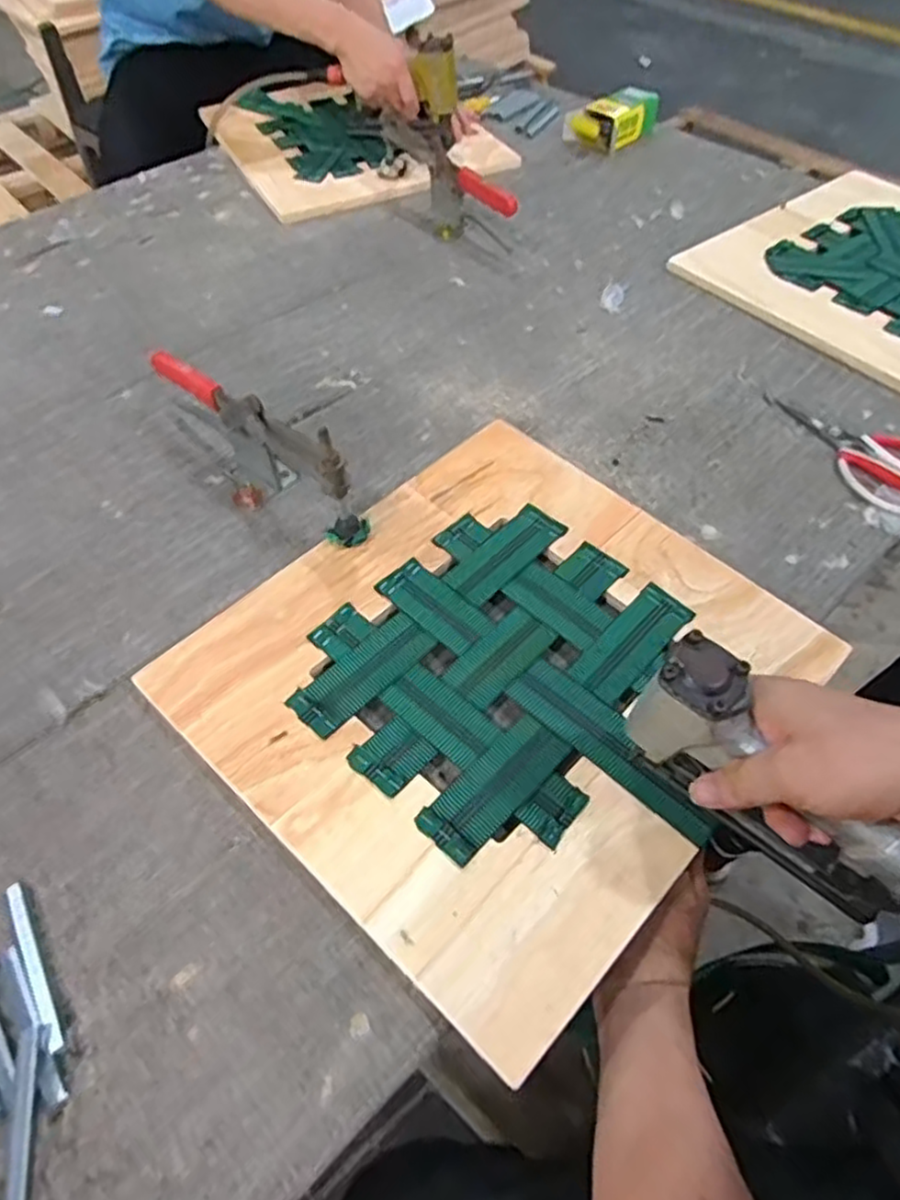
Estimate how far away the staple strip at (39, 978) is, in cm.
45.3
